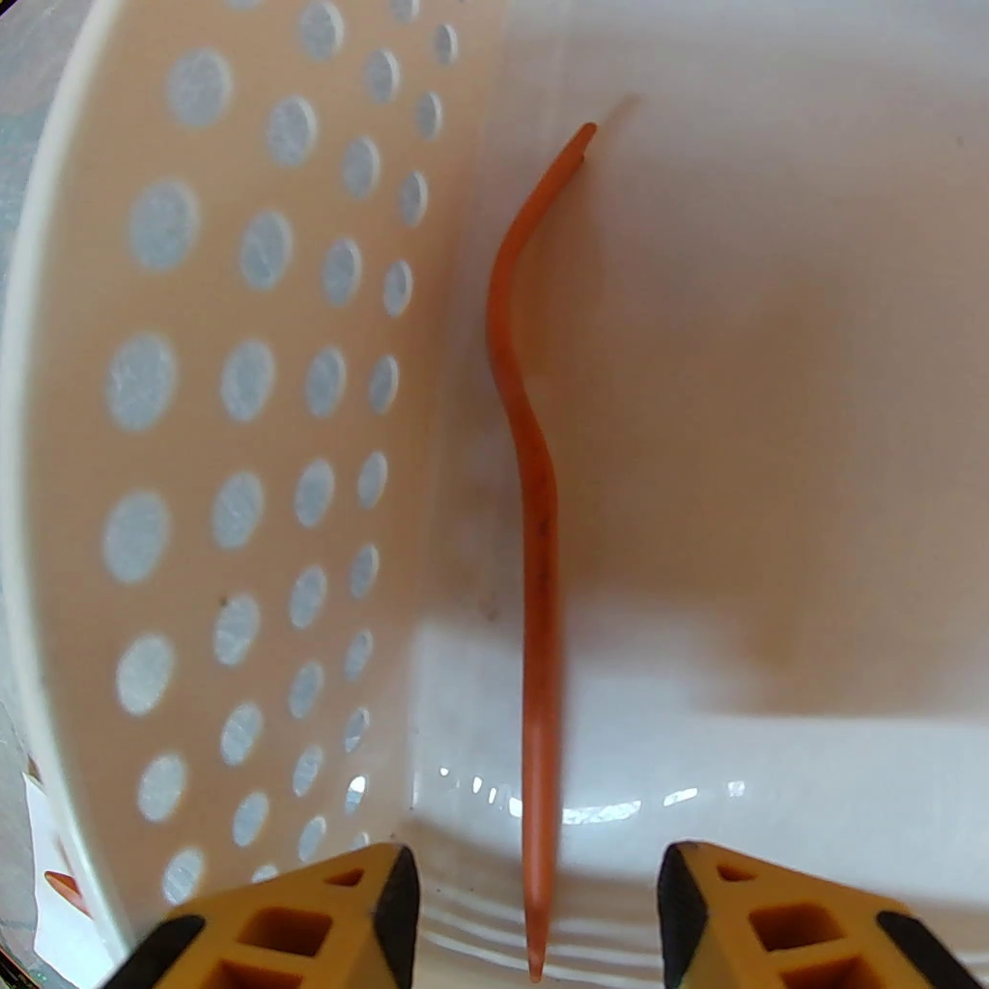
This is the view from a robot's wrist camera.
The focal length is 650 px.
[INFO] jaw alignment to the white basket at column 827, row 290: 48 mm to the right, 77 mm up
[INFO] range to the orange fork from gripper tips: 41 mm
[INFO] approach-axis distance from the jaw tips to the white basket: 44 mm
